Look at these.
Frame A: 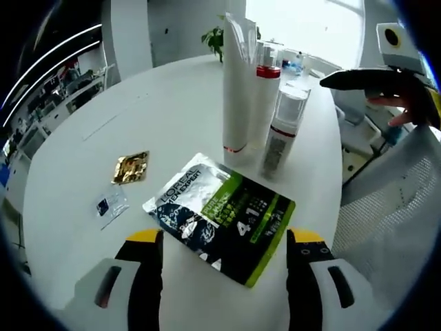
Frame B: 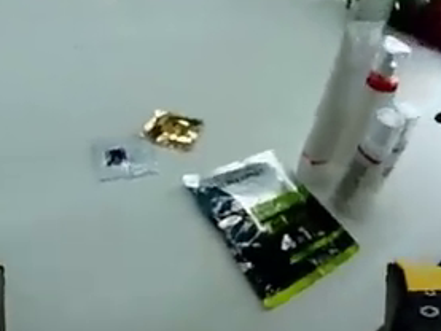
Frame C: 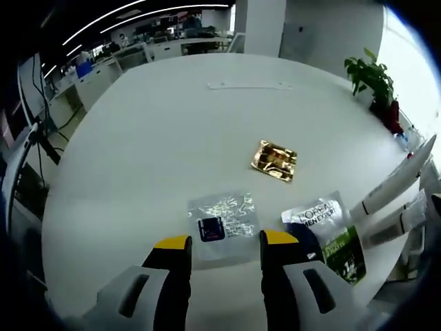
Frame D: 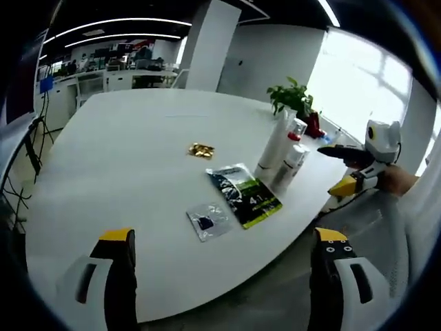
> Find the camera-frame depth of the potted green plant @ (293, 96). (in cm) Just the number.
85.8
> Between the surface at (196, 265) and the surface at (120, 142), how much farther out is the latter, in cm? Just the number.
16.0
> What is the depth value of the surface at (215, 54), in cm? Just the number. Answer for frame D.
230.0
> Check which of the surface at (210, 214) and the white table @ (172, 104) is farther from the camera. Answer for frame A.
white table @ (172, 104)
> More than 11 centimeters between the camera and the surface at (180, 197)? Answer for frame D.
yes
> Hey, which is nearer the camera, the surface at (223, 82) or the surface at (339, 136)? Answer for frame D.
surface at (339, 136)
